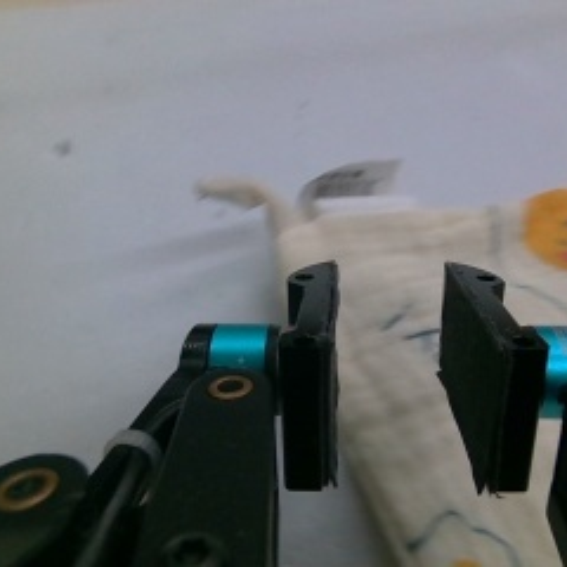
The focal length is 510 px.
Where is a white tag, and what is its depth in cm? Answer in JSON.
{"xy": [348, 180], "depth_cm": 17.4}
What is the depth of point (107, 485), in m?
0.059
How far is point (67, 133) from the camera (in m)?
0.172
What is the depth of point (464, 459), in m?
0.122
